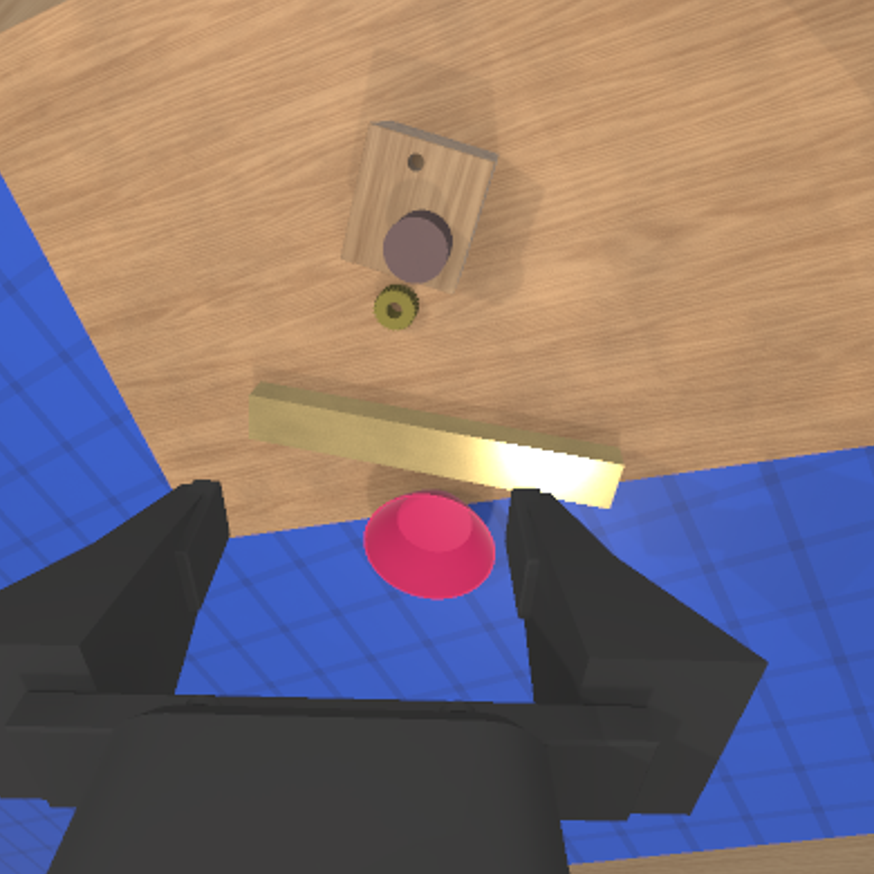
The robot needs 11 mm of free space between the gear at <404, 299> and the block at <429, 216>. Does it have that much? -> yes
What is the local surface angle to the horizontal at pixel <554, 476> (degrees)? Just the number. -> 0
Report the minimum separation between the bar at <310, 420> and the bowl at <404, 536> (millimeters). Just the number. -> 12
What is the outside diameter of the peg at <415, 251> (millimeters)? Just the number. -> 32
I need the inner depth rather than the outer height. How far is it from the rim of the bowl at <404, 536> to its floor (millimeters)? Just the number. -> 30
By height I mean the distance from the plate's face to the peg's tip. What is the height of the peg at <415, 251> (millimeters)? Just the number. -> 22
